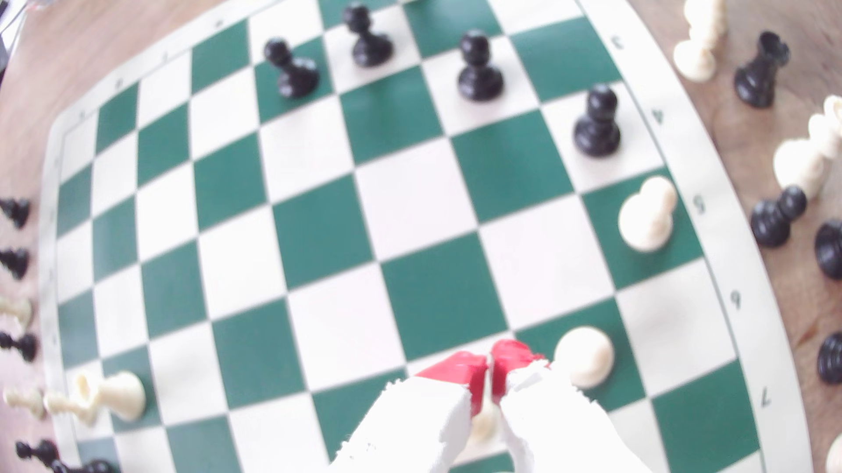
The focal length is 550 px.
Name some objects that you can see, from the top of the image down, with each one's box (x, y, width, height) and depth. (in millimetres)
green and white chessboard: [39, 0, 773, 473], 203 mm
black chess piece: [343, 2, 51, 65], 204 mm
black chess piece: [458, 30, 46, 72], 190 mm
black chess piece: [734, 31, 57, 77], 170 mm
black chess piece: [264, 37, 55, 62], 207 mm
black chess piece: [574, 84, 47, 73], 175 mm
white chess piece: [773, 139, 54, 60], 157 mm
white chess piece: [618, 176, 60, 76], 160 mm
black chess piece: [750, 186, 57, 61], 160 mm
black chess piece: [0, 198, 30, 31], 232 mm
black chess piece: [0, 248, 29, 32], 221 mm
white chess piece: [0, 296, 32, 35], 216 mm
white chess piece: [553, 326, 62, 63], 157 mm
black chess piece: [0, 332, 37, 30], 205 mm
white chess piece: [44, 371, 102, 54], 178 mm

